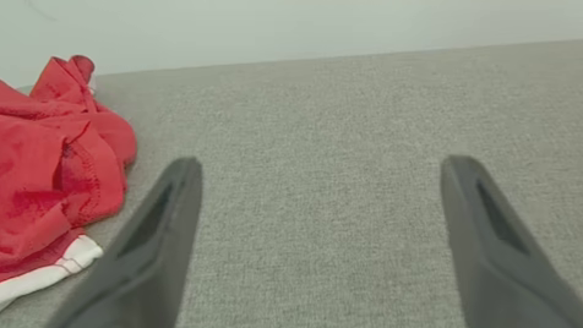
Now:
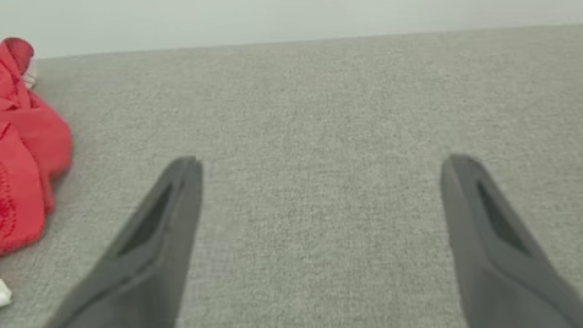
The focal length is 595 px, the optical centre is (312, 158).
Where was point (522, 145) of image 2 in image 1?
[511, 136]
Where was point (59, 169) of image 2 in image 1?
[129, 159]
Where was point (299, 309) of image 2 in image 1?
[332, 257]
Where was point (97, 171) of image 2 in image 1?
[159, 161]
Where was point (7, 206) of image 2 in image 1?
[93, 184]
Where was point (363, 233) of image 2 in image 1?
[381, 202]
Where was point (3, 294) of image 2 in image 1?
[96, 250]
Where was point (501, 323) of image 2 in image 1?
on the gripper
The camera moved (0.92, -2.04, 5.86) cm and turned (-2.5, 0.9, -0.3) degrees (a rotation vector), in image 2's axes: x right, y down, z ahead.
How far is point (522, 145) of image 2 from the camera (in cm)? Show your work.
Same point in image 1: (511, 136)
Lens distortion: small
Corrected for the turn = (511, 136) rotated by (2.5, -0.9, 0.3) degrees = (501, 111)
Disparity in y = 111 - 145 = -34 px
Pixels from centre = 111 - 158 = -47 px
Depth = (focal length * move down - pixels from centre * move ahead) / disparity = (595 * (-2.04) - (-47) * 5.86) / (-34) = (-1213.8 - (-275.42)) / (-34) = -938.38 / (-34) = 27.6 cm
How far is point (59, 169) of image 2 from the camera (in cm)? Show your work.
Same point in image 1: (129, 159)
Lens distortion: small
Corrected for the turn = (129, 159) rotated by (2.5, -0.9, 0.3) degrees = (119, 132)
Disparity in x = 119 - 59 = 60 px
Pixels from centre = 119 - 312 = -193 px
Depth = (focal length * move right - pixels from centre * move ahead) / disparity = (595 * 0.92 - (-193) * 5.86) / 60 = (547.4 - (-1130.98)) / 60 = 1678.38 / 60 = 28.0 cm
